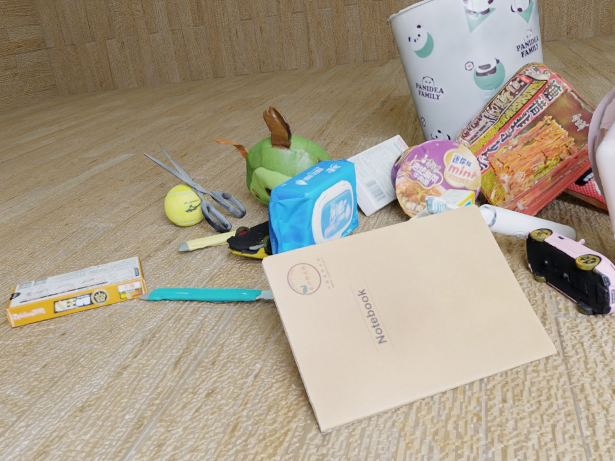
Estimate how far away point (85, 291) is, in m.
0.69
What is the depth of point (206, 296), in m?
0.64
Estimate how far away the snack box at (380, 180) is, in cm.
87.6
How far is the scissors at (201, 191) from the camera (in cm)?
86.8
